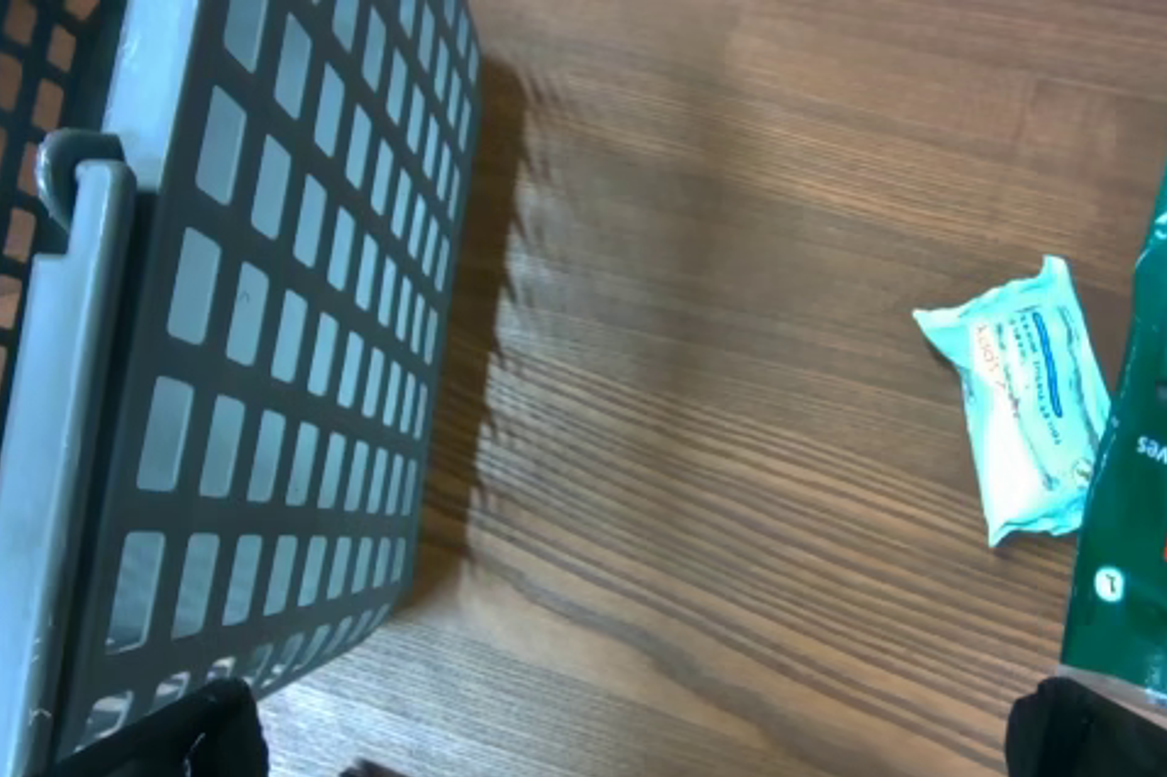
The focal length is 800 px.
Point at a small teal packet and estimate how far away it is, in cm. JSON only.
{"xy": [1014, 340], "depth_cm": 36.2}
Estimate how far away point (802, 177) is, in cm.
42.5
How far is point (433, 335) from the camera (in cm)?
38.6
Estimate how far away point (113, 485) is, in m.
0.167
